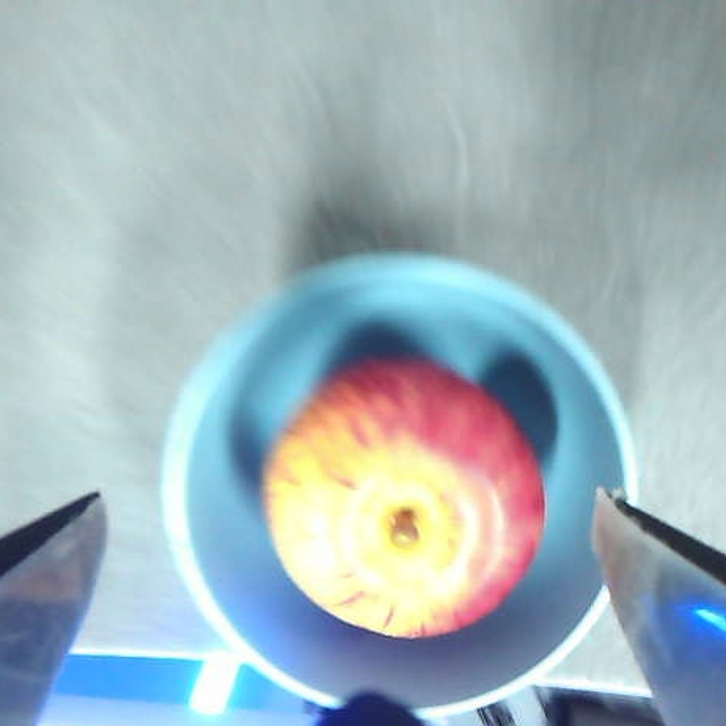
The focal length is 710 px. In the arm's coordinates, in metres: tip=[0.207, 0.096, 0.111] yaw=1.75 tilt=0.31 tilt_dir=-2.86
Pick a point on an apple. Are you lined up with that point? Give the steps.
Apple: at (407, 497)
Going straight down, the gripper lands at: (364, 466)
Error right in the image ≈ 0.011 m
Error up in the image ≈ -0.007 m
Image right, in the arm's axes = (cos(yaw), sin(yaw)) = (cos(1.75), sin(1.75)) = (-0.178, 0.984)
Image up, in the arm's axes = (-sin(yaw), cos(yaw)) = (-0.984, -0.178)
Move = error right × image right + error up × image up = 0.011 × (-0.178, 0.984) + (-0.007) × (-0.984, -0.178) = (0.005, 0.012) m
New position = tip + move = (0.207, 0.096) + (0.005, 0.012) = (0.212, 0.108) m
Distance to move = √(0.005² + 0.012²) = 0.013 m
Lined up (within 0.02 m)? 0.013 < 0.02, so yes
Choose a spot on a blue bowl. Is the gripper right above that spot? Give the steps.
Blue bowl: at (208, 519)
Going straight down, the gripper lands at: (364, 466)
Error right in the image ≈ -0.044 m
Error up in the image ≈ -0.019 m
Image right, in the arm's axes = (cos(yaw), sin(yaw)) = (cos(1.75), sin(1.75)) = (-0.178, 0.984)
Image up, in the arm's axes = (-sin(yaw), cos(yaw)) = (-0.984, -0.178)
Move = error right × image right + error up × image up = -0.044 × (-0.178, 0.984) + (-0.019) × (-0.984, -0.178) = (0.027, -0.040) m
New position = tip + move = (0.207, 0.096) + (0.027, -0.040) = (0.234, 0.056) m
Distance to move = √(0.027² + (-0.040)²) = 0.048 m
Lined up (within 0.02 m)? 0.048 ≥ 0.02, so no
